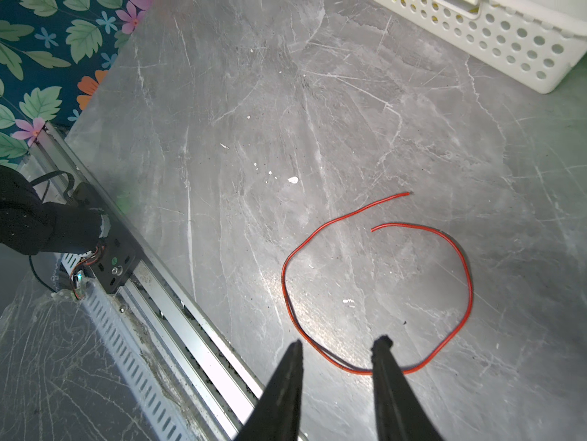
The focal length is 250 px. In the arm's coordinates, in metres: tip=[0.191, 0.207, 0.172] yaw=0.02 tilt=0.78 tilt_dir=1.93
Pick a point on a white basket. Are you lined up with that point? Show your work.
White basket: at (533, 51)
Where the gripper would land if lowered straight down: (382, 313)
Error right in the picture ≈ 0.141 m
Error up in the picture ≈ 0.206 m
Picture right, in the arm's axes = (cos(yaw), sin(yaw)) = (cos(0.02), sin(0.02)) = (1.000, 0.020)
Picture up, in the arm's axes = (-sin(yaw), cos(yaw)) = (-0.020, 1.000)
Move = error right · picture right + error up · picture up = 0.141 · (1.000, 0.020) + 0.206 · (-0.020, 1.000) = (0.137, 0.209) m
New position = tip + move = (0.191, 0.207) + (0.137, 0.209) = (0.328, 0.416) m
Length of the move = √(0.137² + 0.209²) = 0.250 m
Lined up (within 0.02 m)? 0.250 ≥ 0.02, so no
